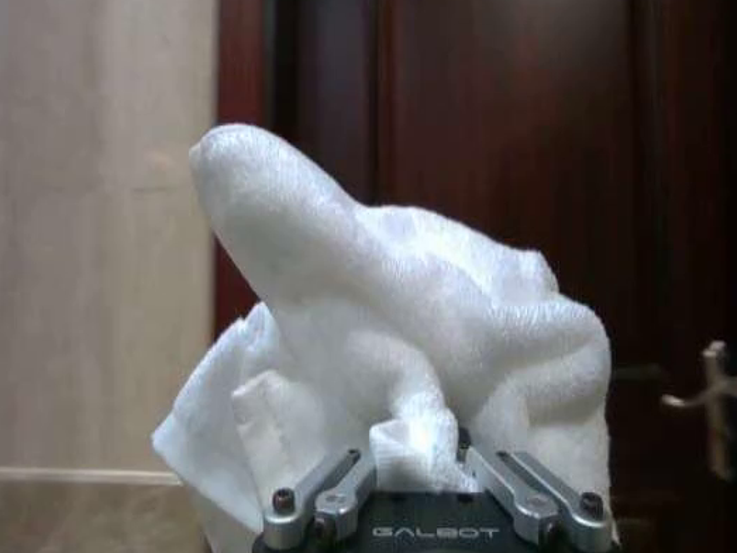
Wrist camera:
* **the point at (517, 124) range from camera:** 27.2 inches
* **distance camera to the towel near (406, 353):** 7.8 inches
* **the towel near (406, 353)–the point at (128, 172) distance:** 23.5 inches
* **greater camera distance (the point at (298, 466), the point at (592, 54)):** the point at (592, 54)
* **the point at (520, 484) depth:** 5.6 inches
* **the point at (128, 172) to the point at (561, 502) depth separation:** 20.8 inches
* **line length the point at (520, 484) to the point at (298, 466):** 4.1 inches
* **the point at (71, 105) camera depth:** 27.0 inches
